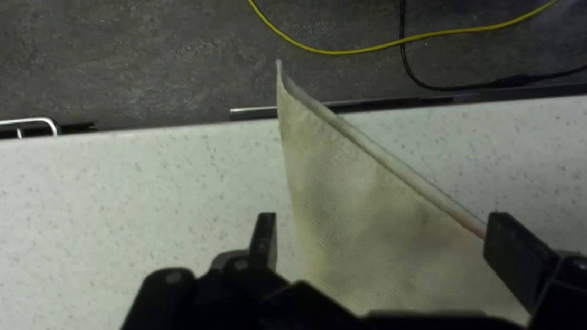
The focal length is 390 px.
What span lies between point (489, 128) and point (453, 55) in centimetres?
92.2

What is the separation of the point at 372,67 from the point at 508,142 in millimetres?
902

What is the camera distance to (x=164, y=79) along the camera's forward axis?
1187 millimetres

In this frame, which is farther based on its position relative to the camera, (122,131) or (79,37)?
(79,37)

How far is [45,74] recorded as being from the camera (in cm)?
125.3

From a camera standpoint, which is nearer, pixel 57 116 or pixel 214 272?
pixel 214 272

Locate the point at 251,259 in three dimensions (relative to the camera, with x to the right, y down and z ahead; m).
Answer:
(-0.013, 0.029, 0.119)

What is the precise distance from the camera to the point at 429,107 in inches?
8.43

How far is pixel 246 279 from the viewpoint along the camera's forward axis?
0.108 meters

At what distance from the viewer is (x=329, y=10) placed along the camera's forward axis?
106.5 cm

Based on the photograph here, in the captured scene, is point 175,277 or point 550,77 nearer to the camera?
point 175,277

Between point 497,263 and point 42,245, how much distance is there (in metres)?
0.274

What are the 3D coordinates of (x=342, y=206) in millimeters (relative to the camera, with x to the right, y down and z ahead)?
(29, 24, 226)

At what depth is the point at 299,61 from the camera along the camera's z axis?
3.618 ft

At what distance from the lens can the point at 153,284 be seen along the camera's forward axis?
4.14 inches

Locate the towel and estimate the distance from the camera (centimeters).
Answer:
(303,121), 22.0 centimeters

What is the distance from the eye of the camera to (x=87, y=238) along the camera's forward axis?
0.847 feet

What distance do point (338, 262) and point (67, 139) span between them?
0.186m
